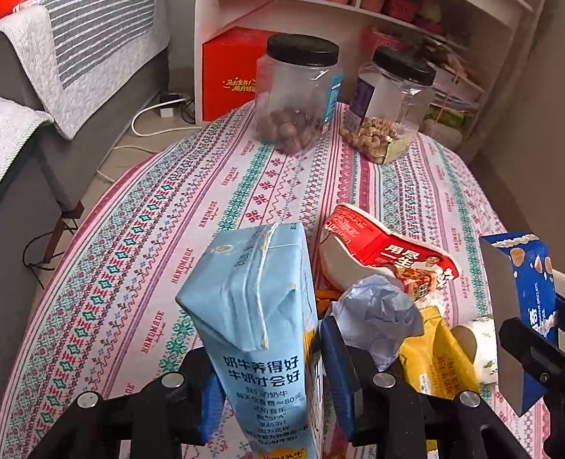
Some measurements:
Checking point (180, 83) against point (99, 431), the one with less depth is point (99, 431).
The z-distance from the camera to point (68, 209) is 56 cm.
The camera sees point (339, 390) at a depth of 8 cm.
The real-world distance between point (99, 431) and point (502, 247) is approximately 18 cm.
